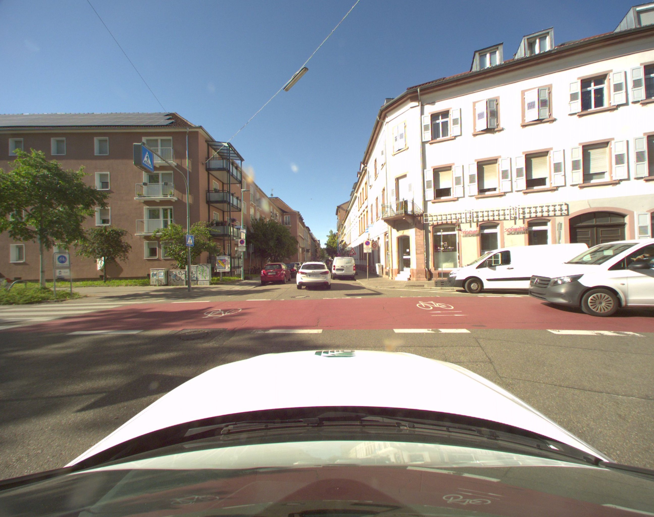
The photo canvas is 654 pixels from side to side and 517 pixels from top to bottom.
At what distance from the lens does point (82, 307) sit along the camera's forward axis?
894cm

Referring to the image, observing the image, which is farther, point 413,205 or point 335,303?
point 413,205

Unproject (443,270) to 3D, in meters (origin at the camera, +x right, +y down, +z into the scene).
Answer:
(7.01, 0.86, 15.29)

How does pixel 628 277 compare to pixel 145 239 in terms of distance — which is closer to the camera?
pixel 628 277

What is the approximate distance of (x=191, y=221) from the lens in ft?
64.5

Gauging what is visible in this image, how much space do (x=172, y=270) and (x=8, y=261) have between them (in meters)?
12.9

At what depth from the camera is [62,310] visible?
8467 millimetres

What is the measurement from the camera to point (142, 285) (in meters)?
16.2

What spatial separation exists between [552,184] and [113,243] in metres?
27.6

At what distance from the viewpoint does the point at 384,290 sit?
11.6 m

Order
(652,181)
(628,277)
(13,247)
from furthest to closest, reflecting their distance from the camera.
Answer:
(13,247)
(652,181)
(628,277)

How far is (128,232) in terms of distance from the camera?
64.0 ft

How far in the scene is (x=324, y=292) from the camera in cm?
1149

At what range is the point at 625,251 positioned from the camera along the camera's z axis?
5.88m

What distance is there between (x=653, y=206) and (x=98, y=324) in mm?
22447

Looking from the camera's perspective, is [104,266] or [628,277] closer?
[628,277]

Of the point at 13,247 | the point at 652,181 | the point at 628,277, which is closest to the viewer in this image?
the point at 628,277

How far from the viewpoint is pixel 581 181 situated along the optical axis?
503 inches

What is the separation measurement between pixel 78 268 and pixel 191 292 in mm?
14527

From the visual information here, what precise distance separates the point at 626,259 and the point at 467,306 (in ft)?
11.9

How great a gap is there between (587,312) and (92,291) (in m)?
21.6

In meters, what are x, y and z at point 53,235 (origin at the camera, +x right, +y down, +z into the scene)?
(-13.07, -1.02, 11.50)

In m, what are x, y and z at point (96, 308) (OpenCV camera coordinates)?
(-8.36, 1.79, 8.71)
